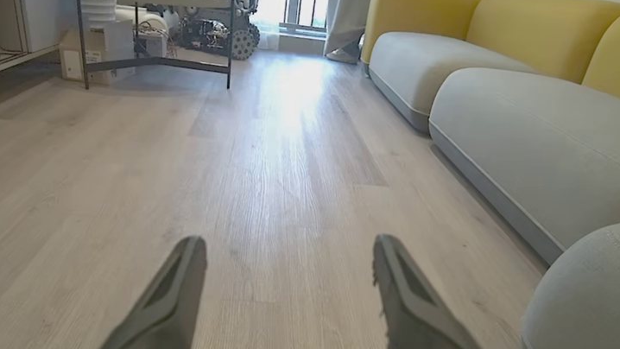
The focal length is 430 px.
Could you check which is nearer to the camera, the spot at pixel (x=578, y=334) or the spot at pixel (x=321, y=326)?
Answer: spot at pixel (x=578, y=334)
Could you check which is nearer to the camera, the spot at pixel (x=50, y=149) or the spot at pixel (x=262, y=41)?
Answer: spot at pixel (x=50, y=149)
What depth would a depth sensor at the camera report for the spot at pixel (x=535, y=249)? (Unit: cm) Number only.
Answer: 108.8
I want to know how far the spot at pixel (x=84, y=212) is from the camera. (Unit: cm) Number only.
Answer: 103.7
